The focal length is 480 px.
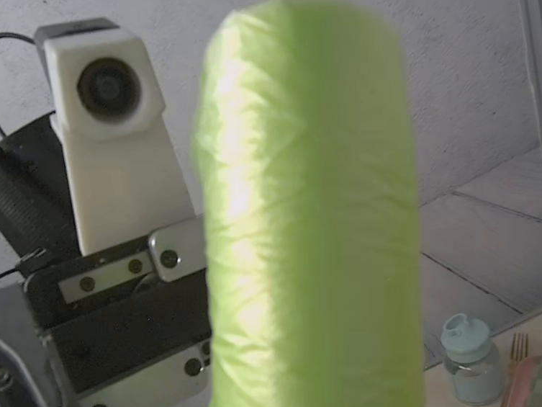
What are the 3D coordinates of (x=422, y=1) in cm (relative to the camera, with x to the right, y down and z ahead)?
(20.8, -25.1, 66.9)

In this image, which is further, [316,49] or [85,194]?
[85,194]

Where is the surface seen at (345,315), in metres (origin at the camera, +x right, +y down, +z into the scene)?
(0.011, 0.015, 0.067)

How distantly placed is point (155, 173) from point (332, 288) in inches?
5.80

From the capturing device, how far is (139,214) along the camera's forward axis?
0.20 m

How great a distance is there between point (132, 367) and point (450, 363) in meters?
0.55

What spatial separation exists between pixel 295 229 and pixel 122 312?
144 mm

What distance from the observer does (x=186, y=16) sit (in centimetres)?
64.4

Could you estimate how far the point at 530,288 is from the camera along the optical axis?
78.9 centimetres

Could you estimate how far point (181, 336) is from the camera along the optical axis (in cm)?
20.1

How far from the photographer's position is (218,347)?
0.07 metres

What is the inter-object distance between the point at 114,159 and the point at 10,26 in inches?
20.58

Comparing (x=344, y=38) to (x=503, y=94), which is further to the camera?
(x=503, y=94)

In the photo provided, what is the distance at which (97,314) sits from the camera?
19.2 cm

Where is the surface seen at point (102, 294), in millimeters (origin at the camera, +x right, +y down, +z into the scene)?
(-66, 35, 200)

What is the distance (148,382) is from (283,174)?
0.503ft

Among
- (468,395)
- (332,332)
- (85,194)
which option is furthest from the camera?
(468,395)

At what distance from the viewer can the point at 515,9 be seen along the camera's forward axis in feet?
2.24

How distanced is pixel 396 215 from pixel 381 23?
2.8 centimetres

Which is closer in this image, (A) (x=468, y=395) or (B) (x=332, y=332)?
(B) (x=332, y=332)

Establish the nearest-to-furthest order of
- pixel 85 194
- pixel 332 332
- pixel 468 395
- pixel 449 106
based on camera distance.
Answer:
pixel 332 332, pixel 85 194, pixel 468 395, pixel 449 106

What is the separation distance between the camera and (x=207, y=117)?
0.08 metres

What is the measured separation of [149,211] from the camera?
0.675ft
